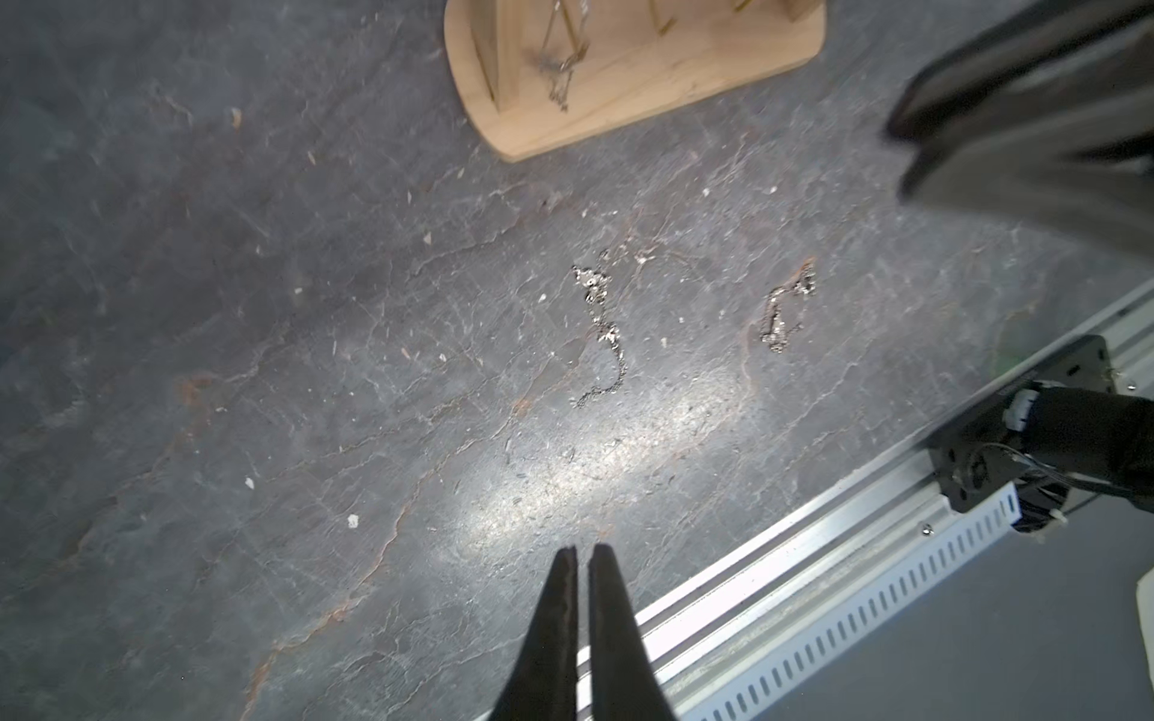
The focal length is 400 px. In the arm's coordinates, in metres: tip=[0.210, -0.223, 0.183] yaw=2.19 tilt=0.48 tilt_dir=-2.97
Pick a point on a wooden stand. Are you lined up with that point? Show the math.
Wooden stand: pixel (643, 73)
Spot straight below the gripper: (582, 577)
Offset right in the picture ≈ 0.074 m
Offset up in the picture ≈ 0.206 m
Picture right, in the arm's axes = (cos(yaw), sin(yaw)) = (cos(2.19), sin(2.19)) = (-0.580, 0.814)
Picture up, in the arm's axes = (-sin(yaw), cos(yaw)) = (-0.814, -0.580)
Move = offset right × picture right + offset up × picture up = 0.074 × (-0.580, 0.814) + 0.206 × (-0.814, -0.580) = (-0.211, -0.059) m
Target = tip + move = (0.210, -0.223) + (-0.211, -0.059) = (-0.001, -0.282) m
Distance to move = √((-0.211)² + (-0.059)²) = 0.219 m
Lined up (within 0.02 m)? 0.219 ≥ 0.02, so no
